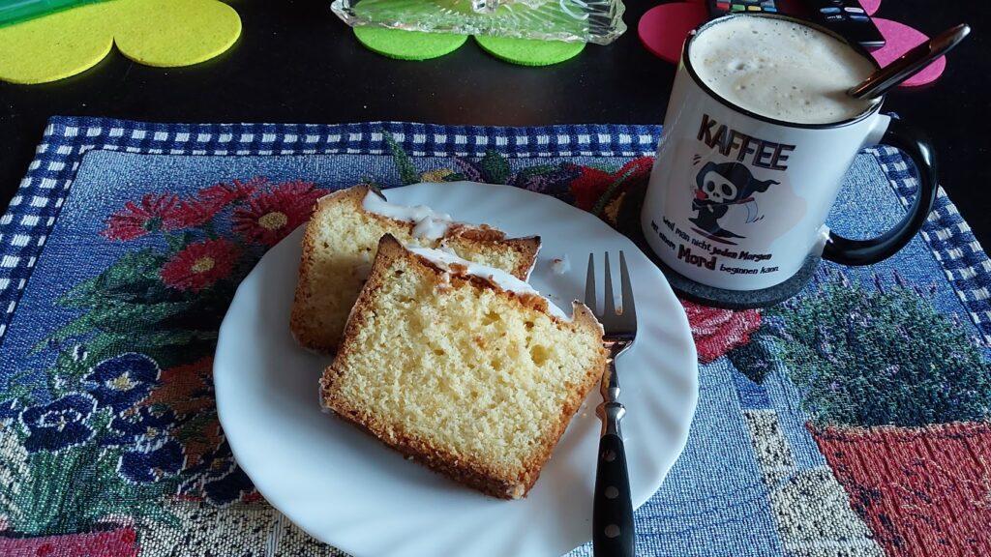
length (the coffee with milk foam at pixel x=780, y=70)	3.0in.
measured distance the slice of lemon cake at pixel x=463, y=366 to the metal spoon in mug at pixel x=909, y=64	7.8in.
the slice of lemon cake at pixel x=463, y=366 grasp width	3.7in.
